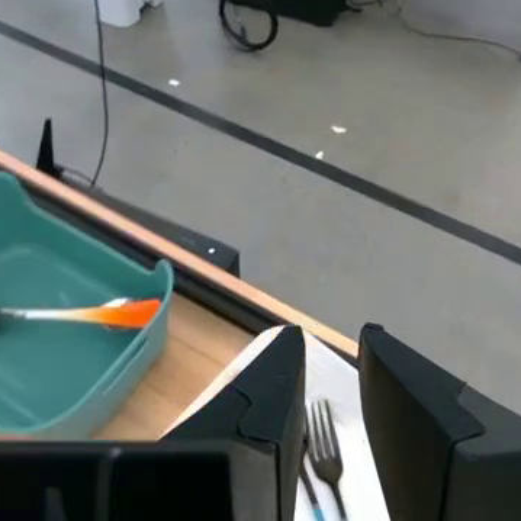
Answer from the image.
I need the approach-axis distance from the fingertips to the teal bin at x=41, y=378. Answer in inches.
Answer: 8.1
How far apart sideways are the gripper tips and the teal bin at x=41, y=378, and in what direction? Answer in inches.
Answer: left by 7.9
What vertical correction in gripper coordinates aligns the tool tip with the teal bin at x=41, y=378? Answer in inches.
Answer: down by 6.0
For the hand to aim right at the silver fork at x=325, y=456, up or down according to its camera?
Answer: down
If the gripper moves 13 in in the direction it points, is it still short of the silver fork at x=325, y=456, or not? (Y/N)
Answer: N
